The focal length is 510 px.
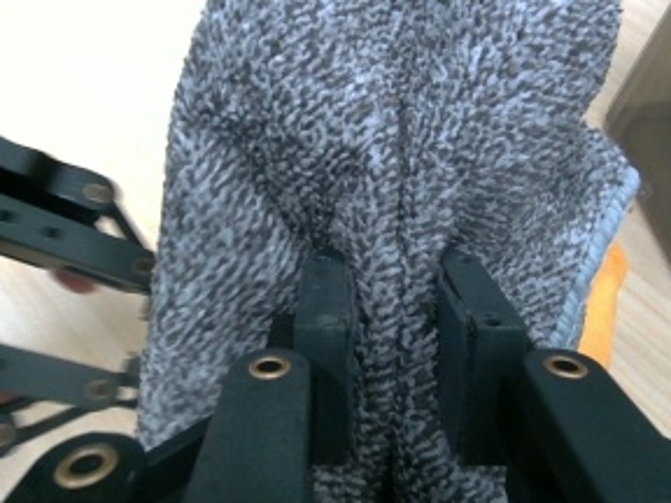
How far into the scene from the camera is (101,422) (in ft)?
0.756

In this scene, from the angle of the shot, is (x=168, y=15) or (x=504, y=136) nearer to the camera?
(x=504, y=136)

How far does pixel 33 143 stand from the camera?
30.4 centimetres

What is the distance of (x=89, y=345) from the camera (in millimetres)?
251

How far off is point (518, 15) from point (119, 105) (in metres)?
0.292

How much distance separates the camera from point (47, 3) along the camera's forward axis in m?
0.356

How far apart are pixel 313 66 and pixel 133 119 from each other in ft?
0.871

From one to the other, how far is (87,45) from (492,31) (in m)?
0.336

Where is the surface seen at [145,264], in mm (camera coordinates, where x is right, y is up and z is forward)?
(-53, -4, 142)

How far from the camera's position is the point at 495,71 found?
0.268 ft

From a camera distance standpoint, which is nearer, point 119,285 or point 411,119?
point 411,119

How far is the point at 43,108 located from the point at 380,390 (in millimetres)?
319

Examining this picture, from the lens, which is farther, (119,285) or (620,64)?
(620,64)

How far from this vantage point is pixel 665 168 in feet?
0.885

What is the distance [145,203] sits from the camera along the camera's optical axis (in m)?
0.287

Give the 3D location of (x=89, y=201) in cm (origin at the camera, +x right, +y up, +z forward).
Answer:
(-6.5, 1.3, 13.4)

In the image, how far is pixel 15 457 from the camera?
9.01 inches

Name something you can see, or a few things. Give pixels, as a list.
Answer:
- grey terry cloth [399, 115]
